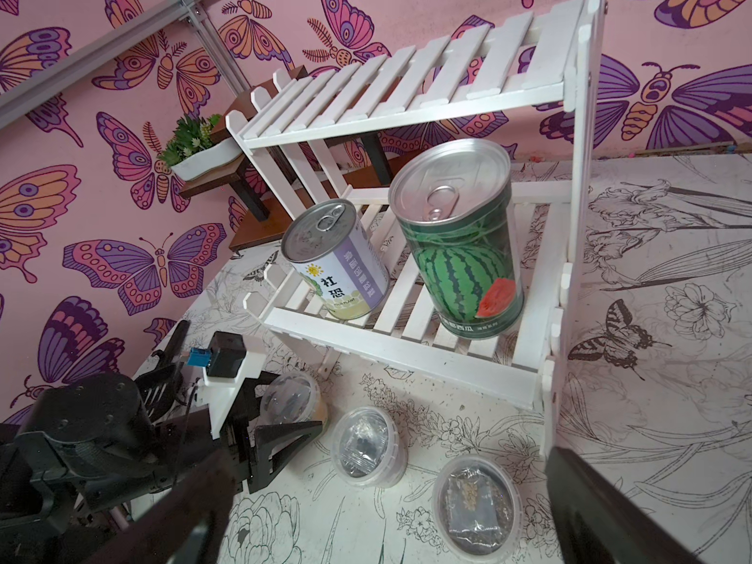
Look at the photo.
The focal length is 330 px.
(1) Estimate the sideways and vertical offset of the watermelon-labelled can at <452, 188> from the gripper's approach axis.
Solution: Right by 3.5 centimeters, then up by 4.9 centimeters.
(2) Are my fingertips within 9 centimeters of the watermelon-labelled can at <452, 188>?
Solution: No.
